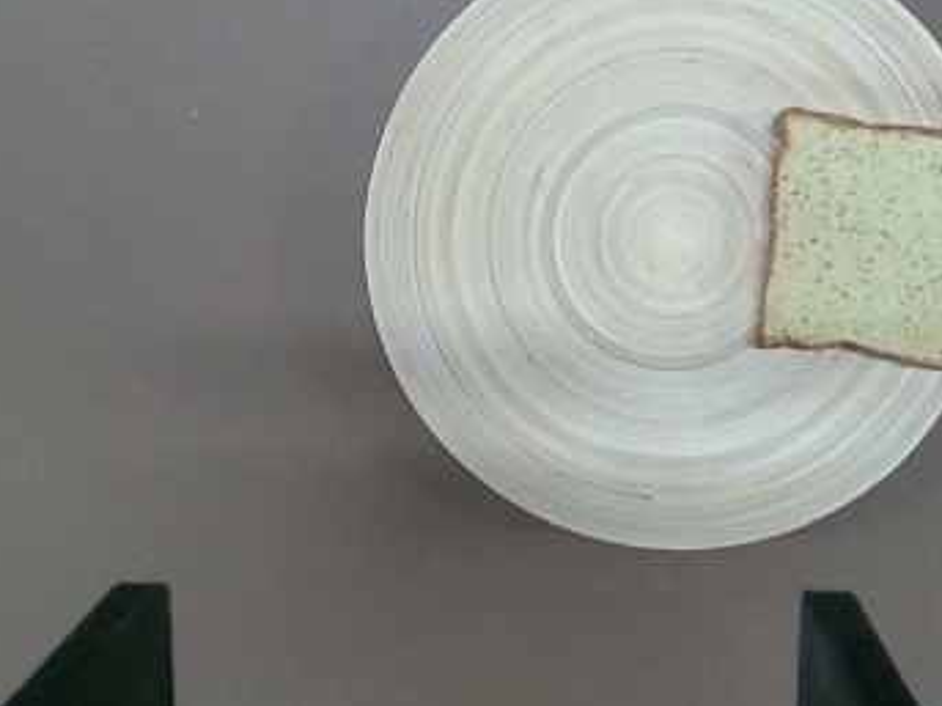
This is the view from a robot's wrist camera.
[INFO] wrist cam up-down from the gripper's centerline to the plate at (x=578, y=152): up: 0.06 m
[INFO] L/R offset from the gripper to the plate: right: 0.02 m
[INFO] gripper-frame in-plane end effector move to the bread: right: 0.18 m, up: 0.02 m
